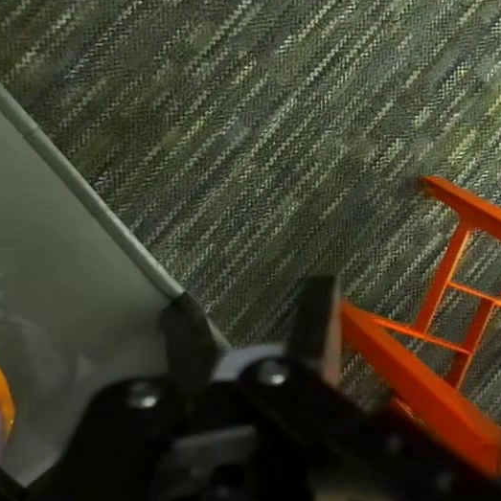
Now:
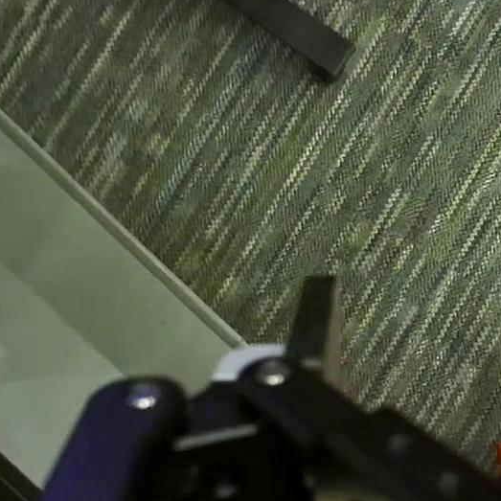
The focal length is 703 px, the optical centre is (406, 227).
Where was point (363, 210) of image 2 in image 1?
[208, 10]
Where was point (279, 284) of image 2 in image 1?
[93, 72]
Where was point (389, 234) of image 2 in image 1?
[232, 44]
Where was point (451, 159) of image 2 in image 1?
out of view
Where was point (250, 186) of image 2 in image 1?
out of view
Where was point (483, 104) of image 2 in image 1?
out of view
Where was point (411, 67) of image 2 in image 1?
out of view
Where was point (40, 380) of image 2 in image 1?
out of view
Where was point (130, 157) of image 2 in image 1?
out of view
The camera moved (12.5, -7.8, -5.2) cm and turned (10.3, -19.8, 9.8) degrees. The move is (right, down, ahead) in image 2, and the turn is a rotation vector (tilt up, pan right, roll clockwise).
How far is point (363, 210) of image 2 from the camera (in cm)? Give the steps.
In image 1: (208, 10)
Lens distortion: small
Without the rotation = (208, 10) rotated by (-10.3, 19.8, -9.8) degrees = (437, 163)
Parallax in x = 437 - 363 = 74 px
Pixels from centre = 437 - 406 = 31 px
Depth = (focal length * move right - pixels from centre * move ahead) / parallax = (703 * 12.5 - 31 * (-5.2)) / 74 = (8787.5 - (-161.2)) / 74 = 8948.7 / 74 = 120.9 cm
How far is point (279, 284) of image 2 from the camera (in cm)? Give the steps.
In image 1: (93, 72)
Lens distortion: small
Without the rotation = (93, 72) rotated by (-10.3, 19.8, -9.8) degrees = (348, 239)
Parallax in x = 348 - 279 = 69 px
Pixels from centre = 348 - 406 = -58 px
Depth = (focal length * move right - pixels from centre * move ahead) / parallax = (703 * 12.5 - (-58) * (-5.2)) / 69 = (8787.5 - 301.6) / 69 = 8485.9 / 69 = 123.0 cm
